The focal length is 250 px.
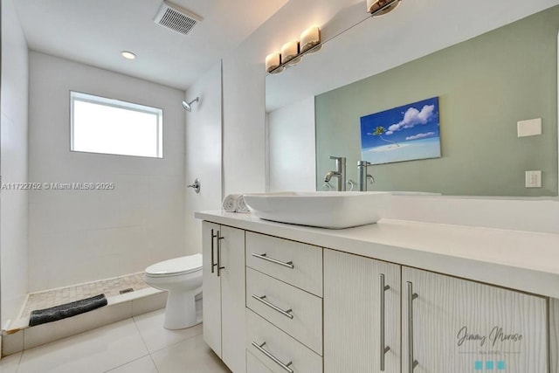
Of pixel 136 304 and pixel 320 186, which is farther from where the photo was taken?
pixel 136 304

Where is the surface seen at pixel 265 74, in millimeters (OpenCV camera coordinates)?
(-108, -838, 1850)

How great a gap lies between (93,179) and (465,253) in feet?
9.60

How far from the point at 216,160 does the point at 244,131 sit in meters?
0.52

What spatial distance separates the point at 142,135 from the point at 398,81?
8.77 feet

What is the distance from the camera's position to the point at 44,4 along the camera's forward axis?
1.62 m

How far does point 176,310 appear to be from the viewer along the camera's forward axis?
1.83m

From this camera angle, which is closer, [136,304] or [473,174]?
[473,174]

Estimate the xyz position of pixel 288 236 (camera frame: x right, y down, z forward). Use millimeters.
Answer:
(34, 182, 902)

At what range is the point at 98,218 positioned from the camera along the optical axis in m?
2.44

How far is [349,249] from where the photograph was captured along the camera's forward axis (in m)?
0.71

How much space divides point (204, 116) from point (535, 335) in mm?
2685

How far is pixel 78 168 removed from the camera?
2.34m

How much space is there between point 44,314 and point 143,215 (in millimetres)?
1179

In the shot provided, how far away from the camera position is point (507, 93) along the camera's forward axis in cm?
85

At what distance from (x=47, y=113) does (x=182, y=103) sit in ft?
4.01

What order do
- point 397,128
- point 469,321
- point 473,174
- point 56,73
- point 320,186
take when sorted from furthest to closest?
point 56,73 > point 320,186 > point 397,128 > point 473,174 > point 469,321

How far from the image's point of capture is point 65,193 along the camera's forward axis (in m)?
2.28

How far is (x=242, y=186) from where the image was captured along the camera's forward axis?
6.84 ft

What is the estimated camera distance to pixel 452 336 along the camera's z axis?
1.82 ft

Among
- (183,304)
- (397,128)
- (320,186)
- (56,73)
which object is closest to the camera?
(397,128)

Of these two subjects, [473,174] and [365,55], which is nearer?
[473,174]

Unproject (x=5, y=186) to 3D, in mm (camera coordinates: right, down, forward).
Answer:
(-1568, 0, 1413)
